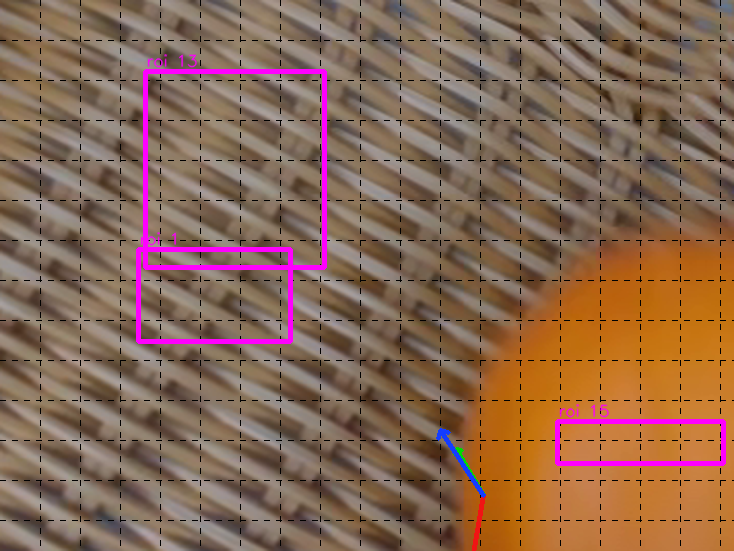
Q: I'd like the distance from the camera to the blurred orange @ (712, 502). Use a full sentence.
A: From the look of it, the blurred orange @ (712, 502) is 13.2 cm from the camera.
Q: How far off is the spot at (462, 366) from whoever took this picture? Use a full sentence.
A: The range from the camera to the spot at (462, 366) is 19.3 cm.
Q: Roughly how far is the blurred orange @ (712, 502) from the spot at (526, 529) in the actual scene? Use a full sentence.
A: The real-world distance between the blurred orange @ (712, 502) and the spot at (526, 529) is approximately 2.2 cm.
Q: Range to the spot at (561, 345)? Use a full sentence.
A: From the look of it, the spot at (561, 345) is 15.2 cm from the camera.
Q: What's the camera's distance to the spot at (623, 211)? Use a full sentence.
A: In camera coordinates, the spot at (623, 211) has a depth of 19.4 cm.
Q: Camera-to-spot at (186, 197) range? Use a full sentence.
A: The z-distance from the camera to the spot at (186, 197) is 19.2 cm.
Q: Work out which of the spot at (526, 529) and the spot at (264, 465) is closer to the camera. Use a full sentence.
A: Checking the spot at (526, 529) against the spot at (264, 465), the one with less depth is the spot at (526, 529).
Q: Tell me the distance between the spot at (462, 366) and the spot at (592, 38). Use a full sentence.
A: The spot at (462, 366) and the spot at (592, 38) are 5.4 cm apart.
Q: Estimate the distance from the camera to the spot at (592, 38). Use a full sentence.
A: The distance from the camera to the spot at (592, 38) is 18.7 cm.
